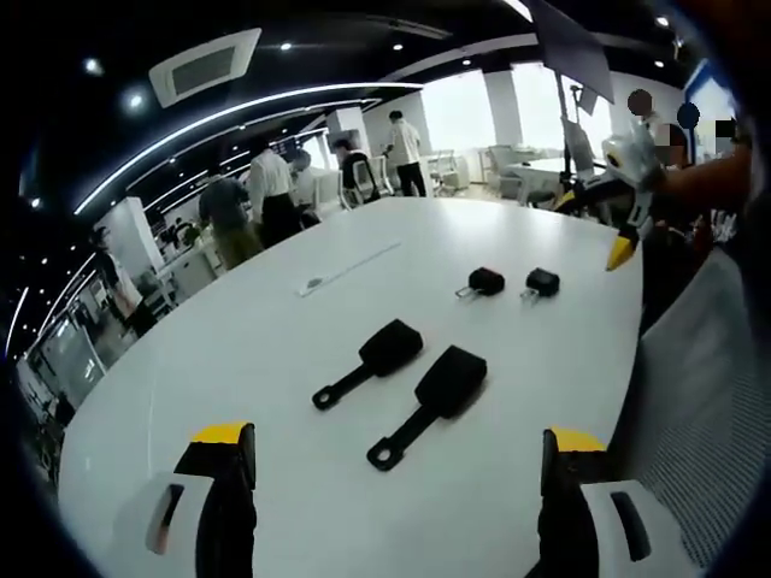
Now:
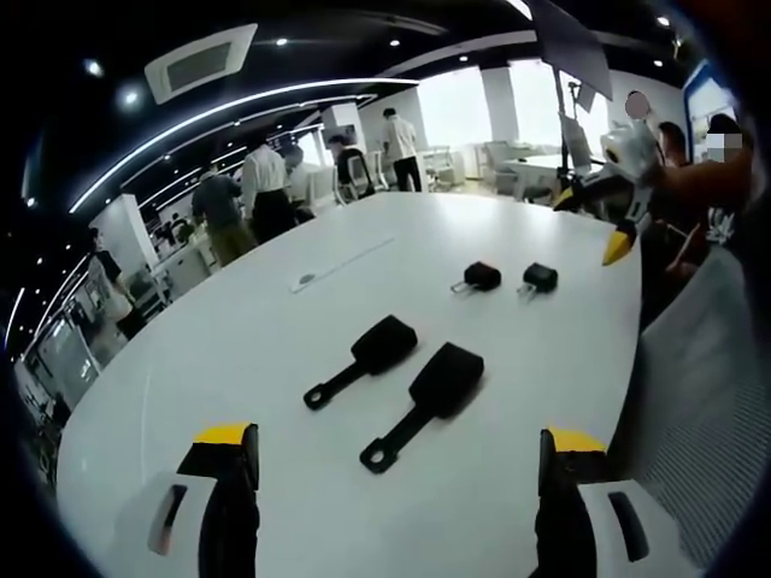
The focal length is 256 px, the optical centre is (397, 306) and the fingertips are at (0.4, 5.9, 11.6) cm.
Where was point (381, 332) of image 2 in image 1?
[387, 336]
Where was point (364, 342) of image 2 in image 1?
[371, 345]
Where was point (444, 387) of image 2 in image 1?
[449, 388]
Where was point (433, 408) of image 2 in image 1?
[437, 409]
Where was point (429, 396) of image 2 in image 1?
[434, 397]
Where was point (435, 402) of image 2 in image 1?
[440, 403]
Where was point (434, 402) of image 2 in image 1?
[438, 403]
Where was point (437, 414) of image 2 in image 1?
[442, 415]
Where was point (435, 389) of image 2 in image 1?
[440, 390]
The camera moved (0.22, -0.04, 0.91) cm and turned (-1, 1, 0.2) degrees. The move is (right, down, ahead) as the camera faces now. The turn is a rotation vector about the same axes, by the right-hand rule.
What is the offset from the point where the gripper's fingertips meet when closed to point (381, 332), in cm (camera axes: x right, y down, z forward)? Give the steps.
Same point in image 1: (387, 336)
Lens distortion: small
Corrected for the turn = (387, 336) rotated by (1, -1, -0.2) degrees = (383, 332)
Disparity in x = 383 - 381 = 2 px, too small to triangulate
Estimated depth ≈ 31.8 cm
Right of the camera = (x - centre x) · depth / focal length = (381 - 397) · 31.8 / 256 = -2.0 cm
Down from the camera = (y - centre y) · depth / focal length = (332 - 306) · 31.8 / 256 = 3.2 cm
From the fingertips = (right, down, depth) - fingertips = (-2.0, 3.2, 31.8) - (0.4, 5.9, 11.6) = (-2.4, -2.7, 20.2) cm
Would the fingertips close on that exact spot? no
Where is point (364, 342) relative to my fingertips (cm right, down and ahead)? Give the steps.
Same point in image 1: (371, 345)
Lens distortion: small
Corrected for the turn = (371, 345) rotated by (1, -1, -0.2) degrees = (367, 341)
Disparity in x = 367 - 364 = 3 px, too small to triangulate
Estimated depth ≈ 31.5 cm
Right of the camera = (x - centre x) · depth / focal length = (364 - 397) · 31.5 / 256 = -4.1 cm
Down from the camera = (y - centre y) · depth / focal length = (342 - 306) · 31.5 / 256 = 4.4 cm
From the fingertips = (right, down, depth) - fingertips = (-4.1, 4.4, 31.5) - (0.4, 5.9, 11.6) = (-4.5, -1.5, 19.9) cm
Would the fingertips close on that exact spot? no
